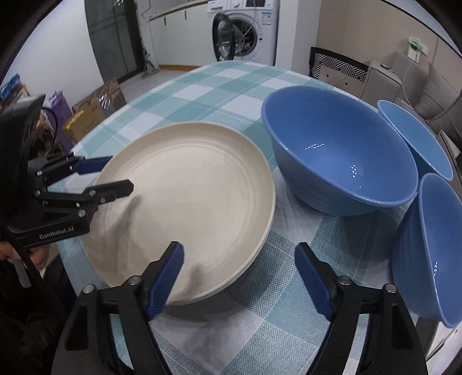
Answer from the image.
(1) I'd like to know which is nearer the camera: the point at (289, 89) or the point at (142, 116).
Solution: point at (289, 89)
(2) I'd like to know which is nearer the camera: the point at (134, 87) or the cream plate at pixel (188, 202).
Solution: cream plate at pixel (188, 202)
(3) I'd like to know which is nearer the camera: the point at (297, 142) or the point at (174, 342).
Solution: point at (174, 342)
